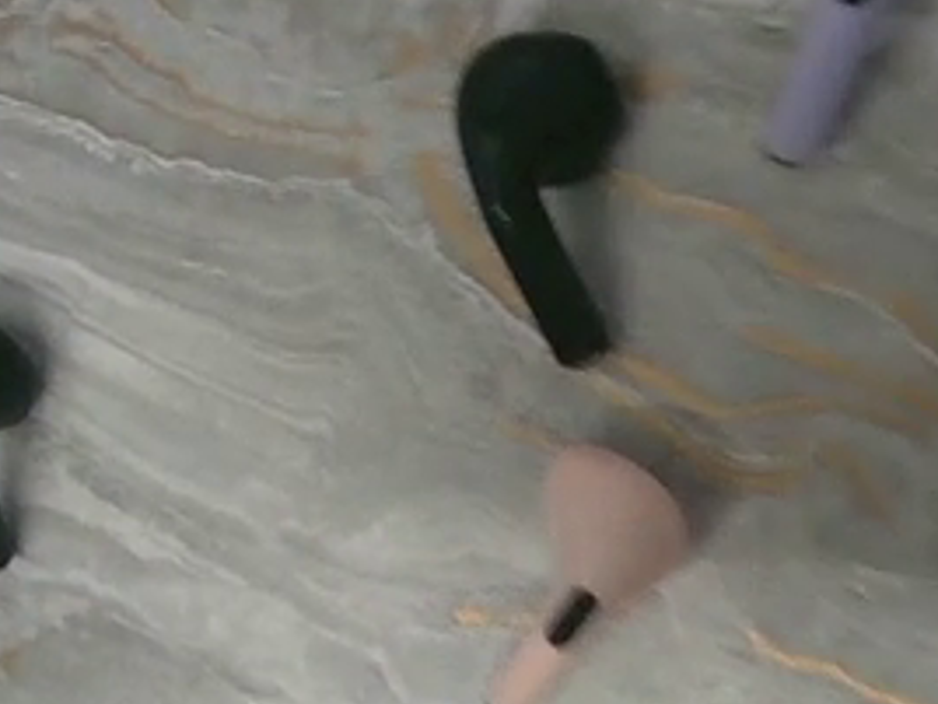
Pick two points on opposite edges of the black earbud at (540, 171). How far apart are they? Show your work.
Actual size ~ 2.9 cm
Endpoints: (540, 33), (540, 330)
Size in pixels = 330 - 33 = 297 px
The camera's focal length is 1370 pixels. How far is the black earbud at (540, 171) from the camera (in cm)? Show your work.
Distance = focal length * actual size / size in pixels = 1370 * 2.9 / 297 = 13.4 cm
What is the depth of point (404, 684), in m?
0.160
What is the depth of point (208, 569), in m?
0.167
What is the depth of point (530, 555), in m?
0.152
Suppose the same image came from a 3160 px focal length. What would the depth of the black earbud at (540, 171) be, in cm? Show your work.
Distance = focal length * actual size / size in pixels = 3160 * 2.9 / 297 = 30.9 cm
